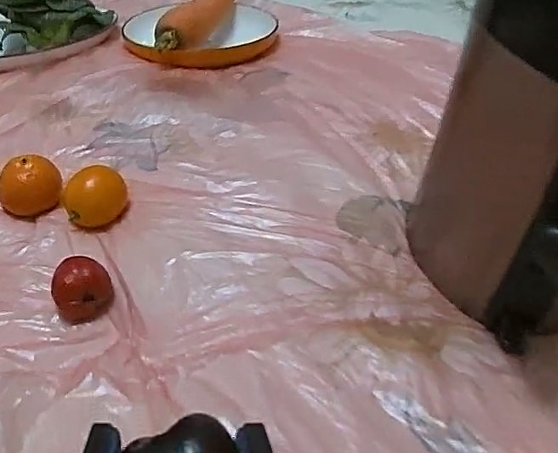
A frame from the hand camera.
camera range to pixel (158, 64) (centimetres) = 50.2
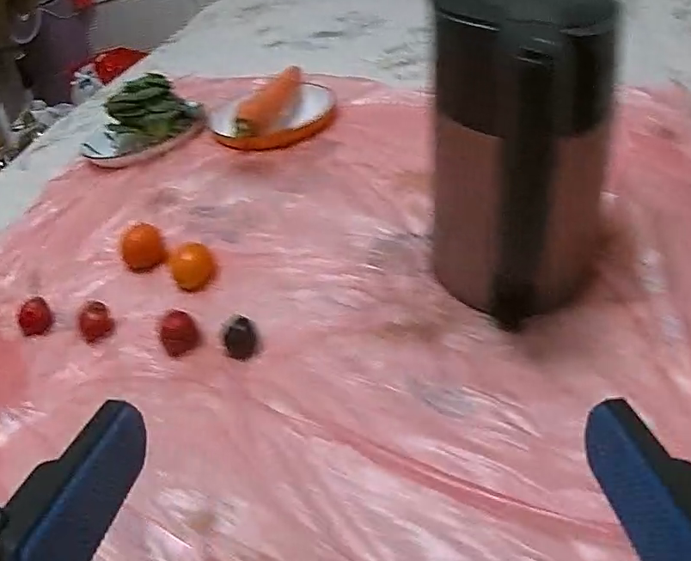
camera range to pixel (71, 299) (centimetres) = 45.8
